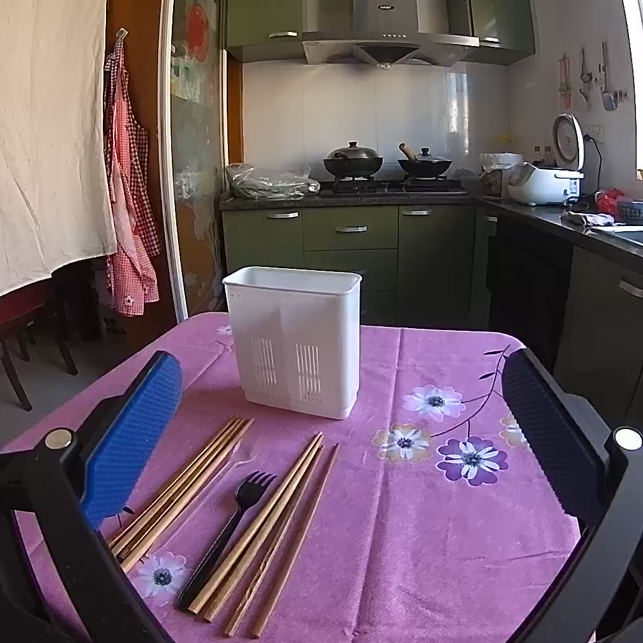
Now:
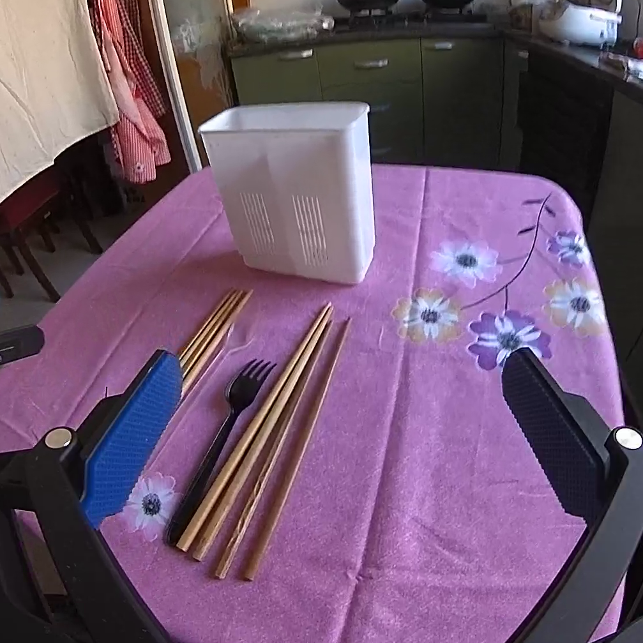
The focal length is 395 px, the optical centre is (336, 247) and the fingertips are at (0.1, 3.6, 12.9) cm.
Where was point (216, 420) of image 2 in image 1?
[224, 516]
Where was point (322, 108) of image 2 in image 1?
[321, 274]
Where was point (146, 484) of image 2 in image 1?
[157, 561]
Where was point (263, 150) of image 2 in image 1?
[277, 305]
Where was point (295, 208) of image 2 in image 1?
[298, 354]
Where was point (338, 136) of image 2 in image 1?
[338, 300]
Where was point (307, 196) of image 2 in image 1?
[308, 345]
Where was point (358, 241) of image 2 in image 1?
[347, 385]
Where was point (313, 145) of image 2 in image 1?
[318, 305]
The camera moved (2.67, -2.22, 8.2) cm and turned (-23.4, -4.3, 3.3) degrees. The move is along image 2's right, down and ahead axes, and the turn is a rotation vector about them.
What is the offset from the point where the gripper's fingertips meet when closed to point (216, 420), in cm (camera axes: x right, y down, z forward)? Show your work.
In image 1: (224, 516)
Lens distortion: too large to triangulate
Estimated depth ~ 26.7 cm
Right of the camera ~ -9.0 cm
Down from the camera ~ 13.0 cm
From the fingertips = (right, down, depth) - fingertips = (-9.0, 13.0, 26.7) - (0.1, 3.6, 12.9) = (-9.1, 9.4, 13.8) cm
Between the fingers? no
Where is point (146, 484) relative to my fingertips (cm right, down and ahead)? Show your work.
In image 1: (157, 561)
Lens distortion: too large to triangulate
Estimated depth ~ 22.1 cm
Right of the camera ~ -13.6 cm
Down from the camera ~ 17.0 cm
From the fingertips = (right, down, depth) - fingertips = (-13.6, 17.0, 22.1) - (0.1, 3.6, 12.9) = (-13.7, 13.4, 9.2) cm
Between the fingers? no
